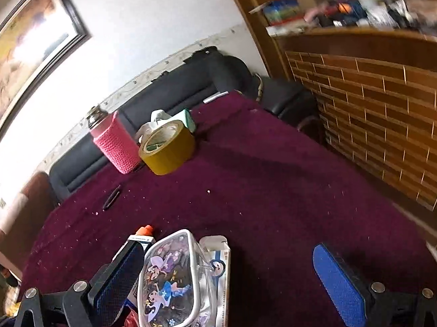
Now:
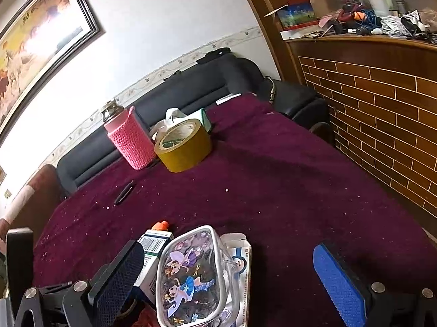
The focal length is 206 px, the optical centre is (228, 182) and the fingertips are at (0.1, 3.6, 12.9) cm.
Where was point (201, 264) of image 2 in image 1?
[178, 269]
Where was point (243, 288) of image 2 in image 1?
[222, 292]
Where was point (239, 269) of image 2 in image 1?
[218, 272]
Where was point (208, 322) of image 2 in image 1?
out of view
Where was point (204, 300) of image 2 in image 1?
[180, 306]
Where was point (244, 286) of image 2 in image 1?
[222, 290]
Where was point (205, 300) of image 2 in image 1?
[181, 305]
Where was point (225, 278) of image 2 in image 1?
[202, 282]
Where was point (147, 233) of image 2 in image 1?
[130, 239]
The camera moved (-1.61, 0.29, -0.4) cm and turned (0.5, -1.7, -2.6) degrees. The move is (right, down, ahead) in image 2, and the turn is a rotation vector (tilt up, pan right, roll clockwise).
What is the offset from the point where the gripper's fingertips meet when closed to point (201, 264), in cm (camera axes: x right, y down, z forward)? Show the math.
Match in image 1: (178, 269)
Lens distortion: too large to triangulate
Estimated depth: about 15.2 cm
Right of the camera: about -2.1 cm
Down from the camera: about 6.4 cm
From the fingertips = (right, down, depth) - fingertips = (-2.1, 6.4, 15.2) - (0.1, 3.6, 12.9) = (-2.2, 2.8, 2.3) cm
Would closing now pinch that exact spot? no
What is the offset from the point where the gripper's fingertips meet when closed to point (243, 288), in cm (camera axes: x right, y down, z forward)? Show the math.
Match in image 1: (222, 292)
Lens distortion: too large to triangulate
Estimated depth: about 15.0 cm
Right of the camera: about 1.2 cm
Down from the camera: about 8.5 cm
From the fingertips = (right, down, depth) - fingertips = (1.2, 8.5, 15.0) - (0.1, 3.6, 12.9) = (1.1, 4.9, 2.1) cm
Would closing now pinch that exact spot? no
